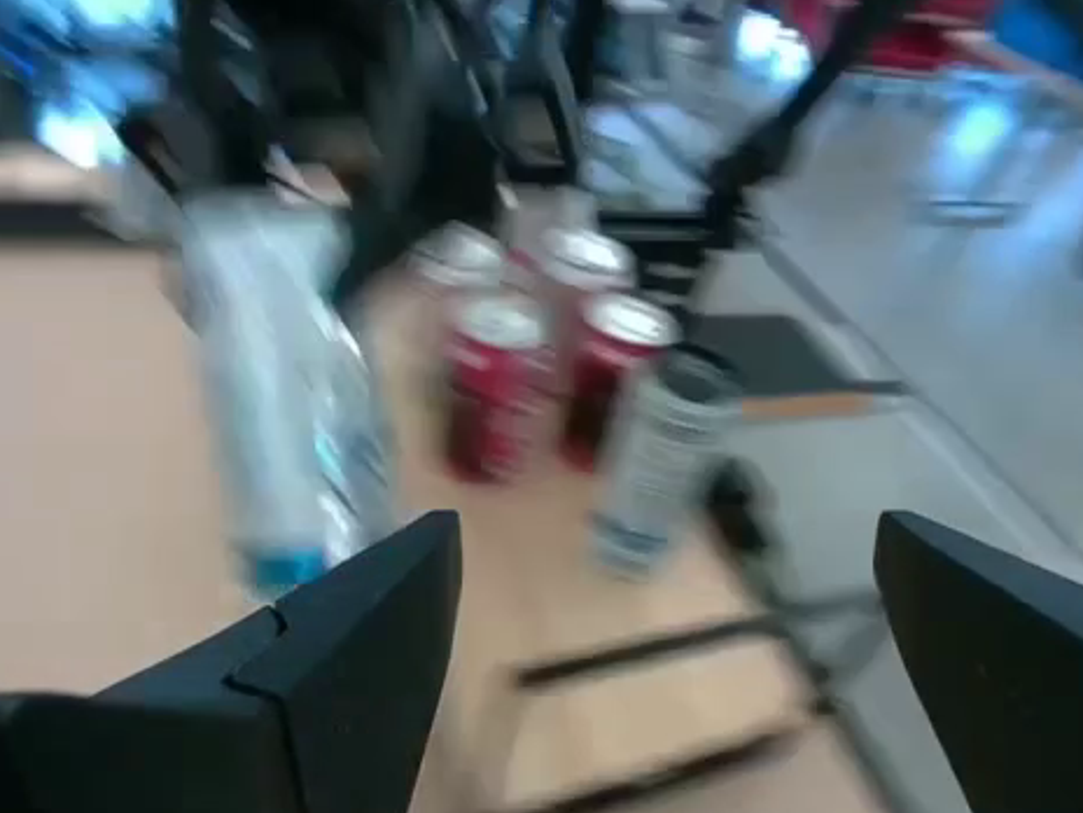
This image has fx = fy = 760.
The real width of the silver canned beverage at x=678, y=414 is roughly 5.7 cm.
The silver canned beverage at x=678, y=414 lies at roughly 39.9 cm from the camera.
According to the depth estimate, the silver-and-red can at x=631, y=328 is 49.9 cm from the camera.
